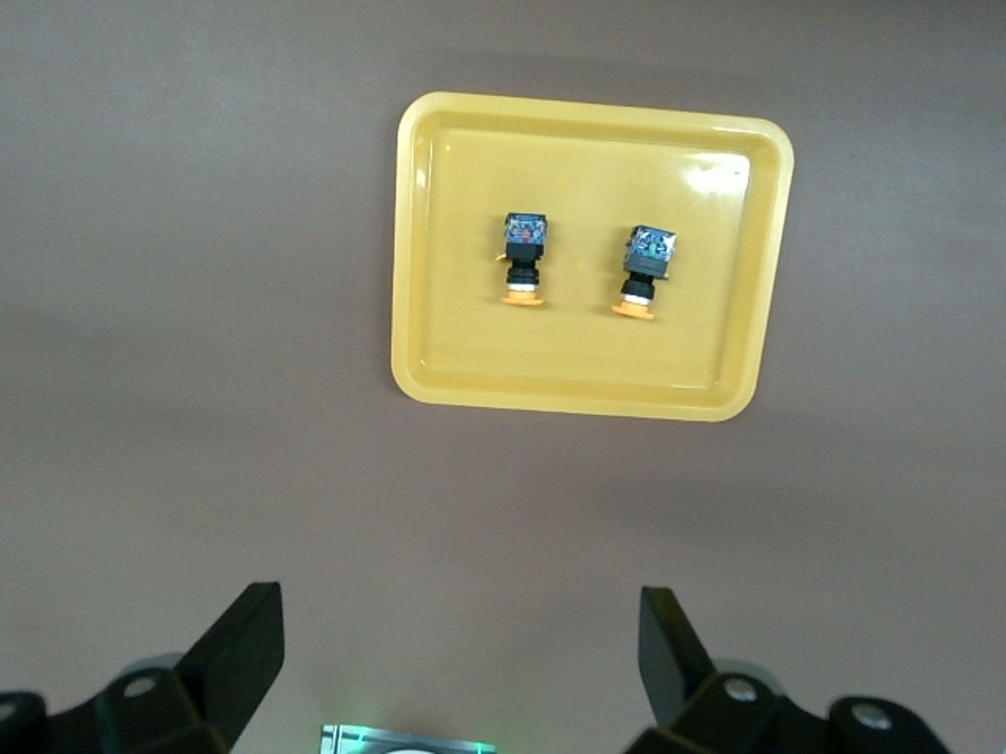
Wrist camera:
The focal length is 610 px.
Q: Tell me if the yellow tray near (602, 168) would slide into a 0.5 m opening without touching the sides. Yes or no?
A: Yes.
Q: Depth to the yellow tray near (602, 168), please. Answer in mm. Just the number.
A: 535
